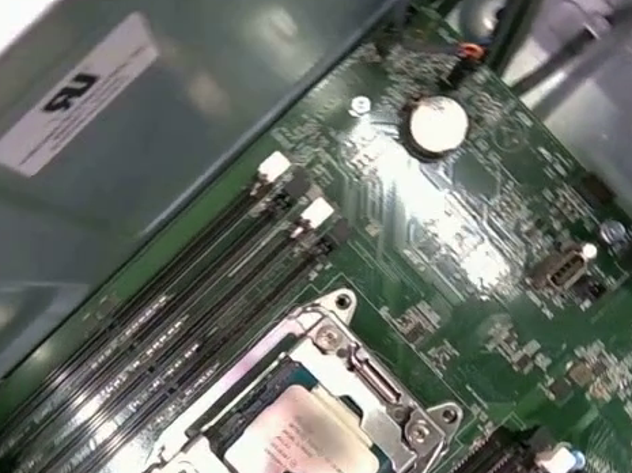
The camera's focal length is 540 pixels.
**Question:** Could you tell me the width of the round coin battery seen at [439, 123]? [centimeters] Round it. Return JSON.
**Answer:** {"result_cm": 2}

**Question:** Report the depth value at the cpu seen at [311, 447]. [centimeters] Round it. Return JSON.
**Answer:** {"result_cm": 18}

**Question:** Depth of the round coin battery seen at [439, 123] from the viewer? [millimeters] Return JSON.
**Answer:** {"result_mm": 186}

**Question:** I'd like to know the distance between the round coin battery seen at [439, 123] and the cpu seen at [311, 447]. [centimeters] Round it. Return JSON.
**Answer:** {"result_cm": 12}

